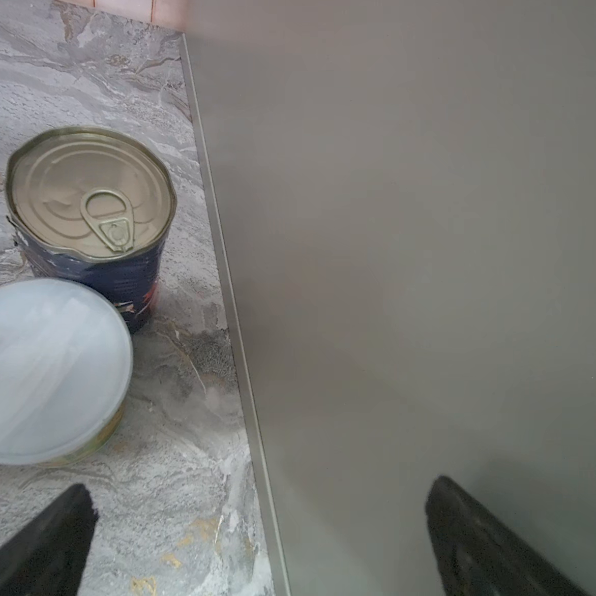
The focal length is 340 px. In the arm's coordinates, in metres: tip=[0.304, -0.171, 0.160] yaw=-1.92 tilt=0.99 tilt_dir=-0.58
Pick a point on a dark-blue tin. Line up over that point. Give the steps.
Dark-blue tin: pixel (90, 190)
Where the gripper would land: (178, 501)
Error right in the picture ≈ -0.069 m
Error up in the picture ≈ 0.123 m
Picture right, in the arm's axes = (cos(yaw), sin(yaw)) = (cos(-1.92), sin(-1.92)) = (-0.342, -0.940)
Picture up, in the arm's axes = (-sin(yaw), cos(yaw)) = (0.940, -0.342)
Move = error right × picture right + error up × picture up = -0.069 × (-0.342, -0.940) + 0.123 × (0.940, -0.342) = (0.139, 0.023) m
Target = tip + move = (0.304, -0.171) + (0.139, 0.023) = (0.443, -0.148) m
Length of the move = √(0.139² + 0.023²) = 0.141 m
Lined up before the move (within 0.02 m)? 0.141 ≥ 0.02, so no
